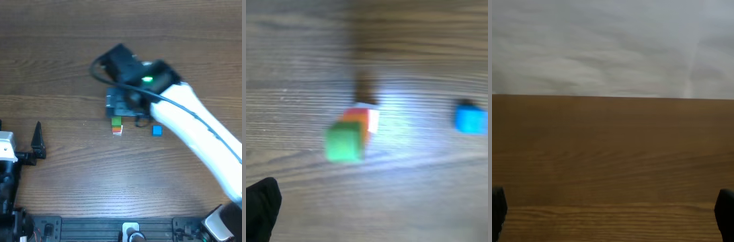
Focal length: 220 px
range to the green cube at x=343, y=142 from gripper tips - 8.1 centimeters
